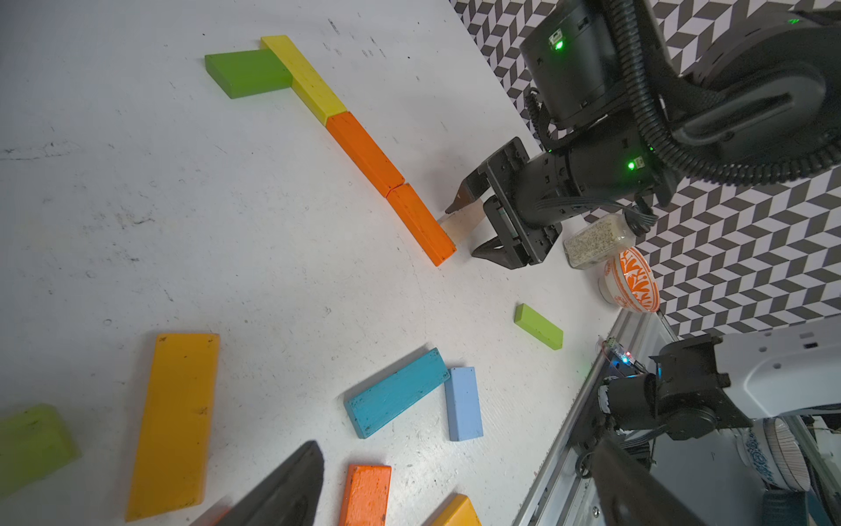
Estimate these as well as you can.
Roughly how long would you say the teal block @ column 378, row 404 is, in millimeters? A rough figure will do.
92
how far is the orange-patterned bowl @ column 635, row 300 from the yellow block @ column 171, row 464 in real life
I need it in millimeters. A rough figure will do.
527
